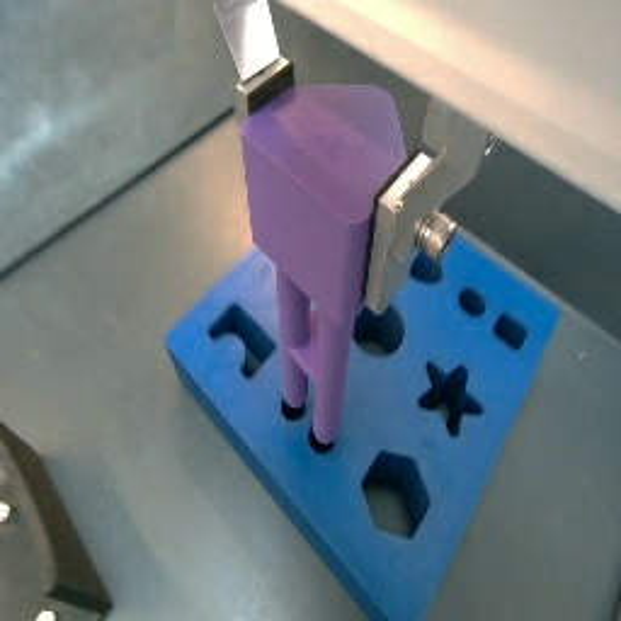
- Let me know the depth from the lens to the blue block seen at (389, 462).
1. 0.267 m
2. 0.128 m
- 1. 0.267 m
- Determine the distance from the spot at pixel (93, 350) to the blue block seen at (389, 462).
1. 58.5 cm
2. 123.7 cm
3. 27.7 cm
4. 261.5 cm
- 3. 27.7 cm
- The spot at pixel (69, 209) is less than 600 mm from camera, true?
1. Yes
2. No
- 1. Yes
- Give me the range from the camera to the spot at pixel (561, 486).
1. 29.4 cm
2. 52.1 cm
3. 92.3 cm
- 1. 29.4 cm
